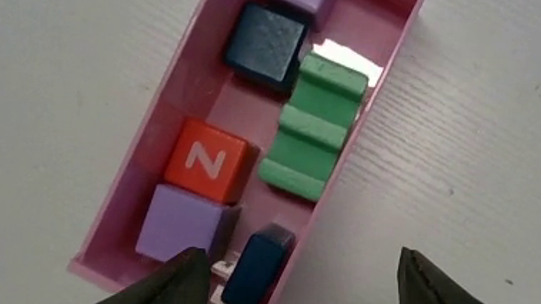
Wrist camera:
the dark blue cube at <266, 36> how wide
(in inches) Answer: Around 1.2 inches across.
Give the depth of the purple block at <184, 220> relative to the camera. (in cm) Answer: Depth: 22.8 centimetres.
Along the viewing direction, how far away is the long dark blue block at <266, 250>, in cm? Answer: It's 21.2 centimetres away.
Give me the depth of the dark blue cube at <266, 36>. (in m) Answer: Close to 0.241 metres.
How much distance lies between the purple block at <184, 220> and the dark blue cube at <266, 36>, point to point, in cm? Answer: 8.6 centimetres or so.
